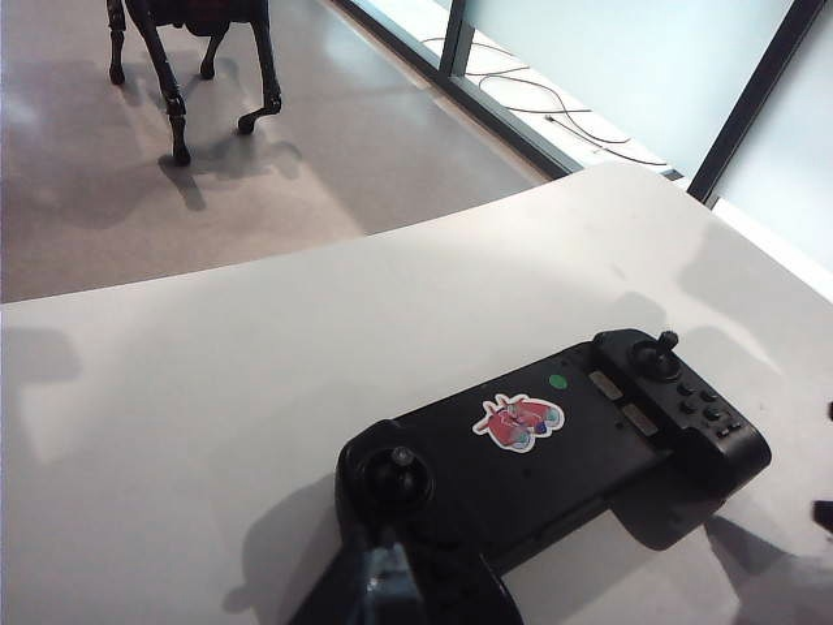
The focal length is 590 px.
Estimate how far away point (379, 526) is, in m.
0.242
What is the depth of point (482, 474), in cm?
27.4
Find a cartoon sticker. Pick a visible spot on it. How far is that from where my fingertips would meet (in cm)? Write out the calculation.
Where the fingertips would meet: pixel (369, 550), depth ~ 9.5 cm
Cartoon sticker: pixel (518, 419), depth ~ 30.5 cm
Ahead = object depth - fingertip depth = 30.5 - 9.5 = 21.0 cm
Right of the fingertips ~ 5.6 cm
Down from the fingertips ~ 1.7 cm
Straight-line distance = sqrt(ahead**2 + right**2 + down**2) = sqrt(21.0**2 + 5.6**2 + 1.7**2) = 21.8 cm
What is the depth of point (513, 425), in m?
0.301
